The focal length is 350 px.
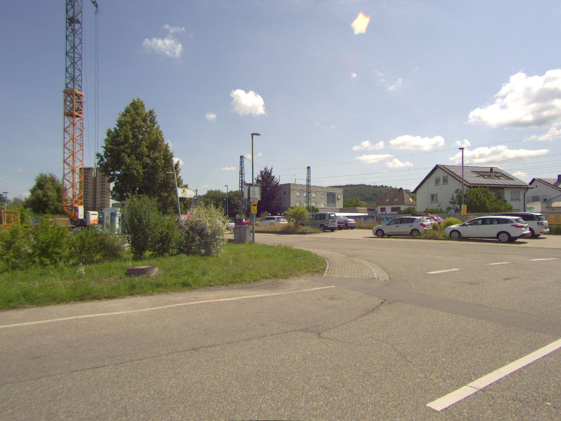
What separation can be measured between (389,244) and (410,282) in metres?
11.1

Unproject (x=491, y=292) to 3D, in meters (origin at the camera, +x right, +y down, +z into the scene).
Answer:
(4.41, 1.65, 7.38)

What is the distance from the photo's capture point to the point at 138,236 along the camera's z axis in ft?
43.6

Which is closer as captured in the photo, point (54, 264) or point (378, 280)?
point (378, 280)

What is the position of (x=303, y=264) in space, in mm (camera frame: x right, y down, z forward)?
(775, 1725, 11611)

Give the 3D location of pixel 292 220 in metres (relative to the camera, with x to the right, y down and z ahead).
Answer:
(1.13, 0.94, 33.96)

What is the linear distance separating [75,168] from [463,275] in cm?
3696

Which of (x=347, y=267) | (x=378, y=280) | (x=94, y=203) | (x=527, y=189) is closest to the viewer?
(x=378, y=280)

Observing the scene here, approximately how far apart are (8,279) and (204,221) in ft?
24.0

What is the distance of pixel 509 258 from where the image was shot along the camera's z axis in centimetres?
1315

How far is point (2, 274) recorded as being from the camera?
9057mm

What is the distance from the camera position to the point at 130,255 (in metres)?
13.4

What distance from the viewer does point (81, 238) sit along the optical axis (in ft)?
38.1

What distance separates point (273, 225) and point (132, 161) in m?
14.8

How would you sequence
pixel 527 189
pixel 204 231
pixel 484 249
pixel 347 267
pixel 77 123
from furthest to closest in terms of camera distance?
pixel 527 189
pixel 77 123
pixel 484 249
pixel 204 231
pixel 347 267

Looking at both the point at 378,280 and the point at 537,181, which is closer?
the point at 378,280

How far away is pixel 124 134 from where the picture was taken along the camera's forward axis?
90.6 ft

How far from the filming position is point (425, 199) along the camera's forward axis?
62718 mm

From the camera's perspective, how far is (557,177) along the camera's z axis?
6673 cm

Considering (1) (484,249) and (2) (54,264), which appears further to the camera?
(1) (484,249)

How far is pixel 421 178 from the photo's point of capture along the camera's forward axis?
6324 centimetres

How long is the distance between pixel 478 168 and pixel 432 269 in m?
57.6

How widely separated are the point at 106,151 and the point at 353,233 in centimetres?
2117
